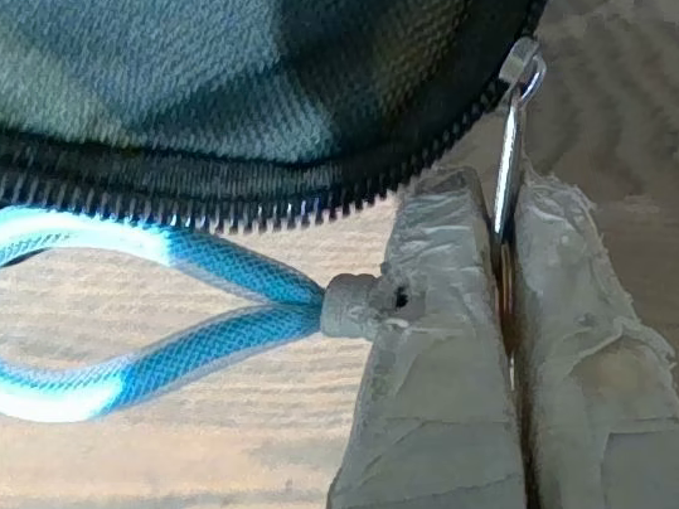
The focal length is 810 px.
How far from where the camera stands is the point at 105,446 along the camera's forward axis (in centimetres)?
35.3

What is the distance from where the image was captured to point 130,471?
1.188ft

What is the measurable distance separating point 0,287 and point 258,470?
13.4cm

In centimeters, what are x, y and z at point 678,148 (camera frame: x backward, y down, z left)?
(-29.4, -4.0, -12.8)

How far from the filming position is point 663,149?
0.293 m

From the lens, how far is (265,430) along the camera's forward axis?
0.354 meters

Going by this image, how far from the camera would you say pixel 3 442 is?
348 mm

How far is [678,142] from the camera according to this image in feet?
0.959

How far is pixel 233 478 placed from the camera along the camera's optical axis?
1.209 ft

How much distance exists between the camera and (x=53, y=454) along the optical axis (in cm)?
35.3

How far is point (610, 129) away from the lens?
0.288 meters

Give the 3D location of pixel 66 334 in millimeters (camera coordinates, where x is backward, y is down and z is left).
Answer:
(-322, 30, 104)

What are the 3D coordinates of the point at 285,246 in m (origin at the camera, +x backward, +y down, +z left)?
(-0.289, -0.003, 0.019)
